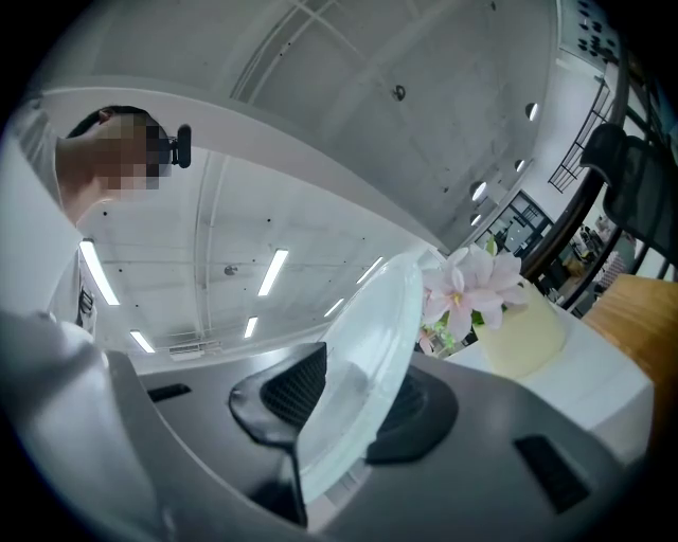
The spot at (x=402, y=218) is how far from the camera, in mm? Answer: That's 1968 mm.
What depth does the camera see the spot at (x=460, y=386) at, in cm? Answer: Close to 4.9 cm.
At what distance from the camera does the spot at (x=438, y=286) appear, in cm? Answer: Close to 13.6 cm.
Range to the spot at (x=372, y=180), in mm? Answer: Estimated at 2039 mm.
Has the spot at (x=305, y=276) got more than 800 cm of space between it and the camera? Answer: no
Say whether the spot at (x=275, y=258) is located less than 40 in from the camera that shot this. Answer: no
